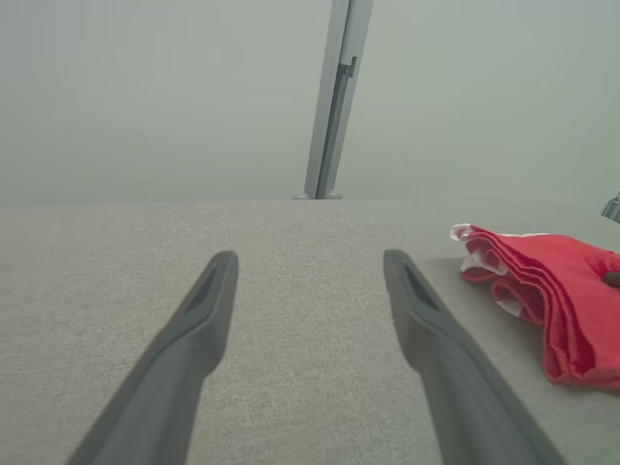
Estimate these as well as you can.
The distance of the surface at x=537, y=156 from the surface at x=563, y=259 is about 73.8 cm.
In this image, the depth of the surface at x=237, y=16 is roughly 54.6 cm.
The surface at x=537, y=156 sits 90.5 cm from the camera.
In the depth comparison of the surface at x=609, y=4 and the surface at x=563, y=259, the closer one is the surface at x=563, y=259.
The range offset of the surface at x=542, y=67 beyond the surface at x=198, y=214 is 40.8 cm.
